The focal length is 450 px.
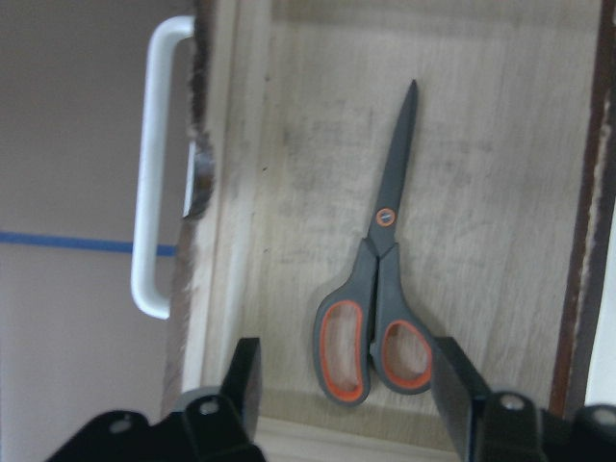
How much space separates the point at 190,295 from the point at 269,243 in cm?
7.1

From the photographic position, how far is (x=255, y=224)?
28.2cm

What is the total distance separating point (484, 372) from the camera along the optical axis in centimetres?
27.8

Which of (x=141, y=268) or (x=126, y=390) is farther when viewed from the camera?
(x=126, y=390)

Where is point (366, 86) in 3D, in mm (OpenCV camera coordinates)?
(29, -85, 264)

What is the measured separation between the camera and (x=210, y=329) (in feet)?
0.80

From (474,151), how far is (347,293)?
11.1 centimetres

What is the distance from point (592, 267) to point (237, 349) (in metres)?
0.16

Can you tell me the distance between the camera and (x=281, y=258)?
0.932ft

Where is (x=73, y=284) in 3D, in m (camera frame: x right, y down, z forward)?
(-0.222, 0.049, 0.411)

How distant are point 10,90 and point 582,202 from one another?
1.452 feet

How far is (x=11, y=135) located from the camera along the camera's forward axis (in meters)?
0.39

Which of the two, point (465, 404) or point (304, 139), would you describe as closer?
point (465, 404)

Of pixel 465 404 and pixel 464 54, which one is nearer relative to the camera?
pixel 465 404

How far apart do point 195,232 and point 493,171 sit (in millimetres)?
170

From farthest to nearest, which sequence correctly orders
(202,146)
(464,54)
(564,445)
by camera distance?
(464,54) → (202,146) → (564,445)

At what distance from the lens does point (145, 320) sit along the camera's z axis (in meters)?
0.41

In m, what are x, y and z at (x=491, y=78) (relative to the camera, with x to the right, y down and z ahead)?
(0.099, -0.086, 0.253)

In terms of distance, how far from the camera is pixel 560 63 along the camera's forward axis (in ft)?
0.82

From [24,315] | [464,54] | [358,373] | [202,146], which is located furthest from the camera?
[24,315]

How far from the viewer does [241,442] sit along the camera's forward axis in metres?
0.09

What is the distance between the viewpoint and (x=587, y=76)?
24.9cm

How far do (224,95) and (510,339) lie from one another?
0.22 m
